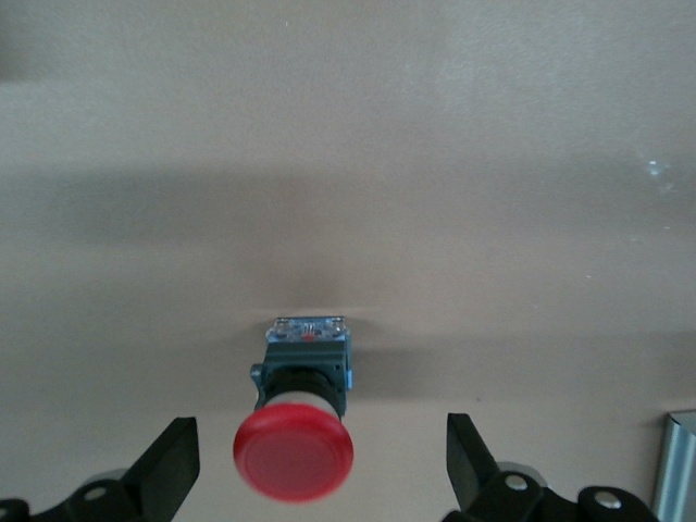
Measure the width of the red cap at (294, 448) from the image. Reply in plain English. It measures about 3.8 cm.
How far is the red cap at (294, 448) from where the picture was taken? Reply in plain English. About 13.2 cm from the camera.
